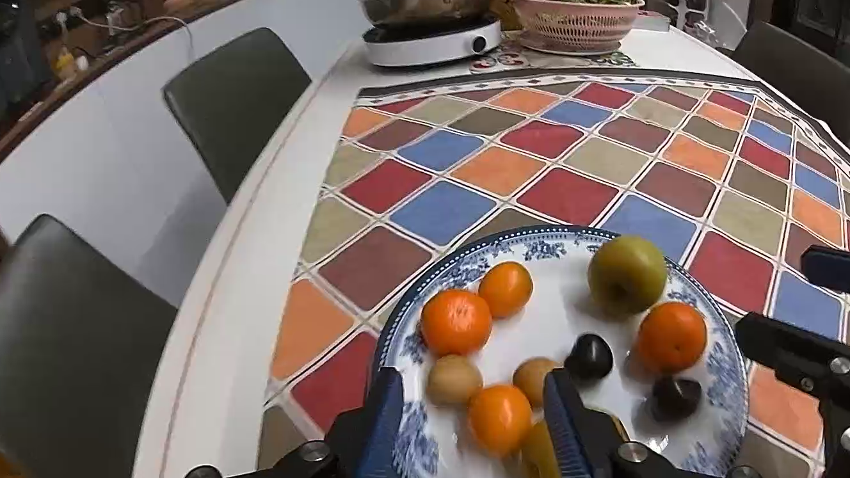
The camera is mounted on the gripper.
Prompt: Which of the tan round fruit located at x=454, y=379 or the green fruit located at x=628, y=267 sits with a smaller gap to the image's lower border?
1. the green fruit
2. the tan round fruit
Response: 2. the tan round fruit

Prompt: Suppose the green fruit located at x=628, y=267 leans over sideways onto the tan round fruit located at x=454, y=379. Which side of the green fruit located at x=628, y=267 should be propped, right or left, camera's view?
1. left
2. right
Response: 1. left

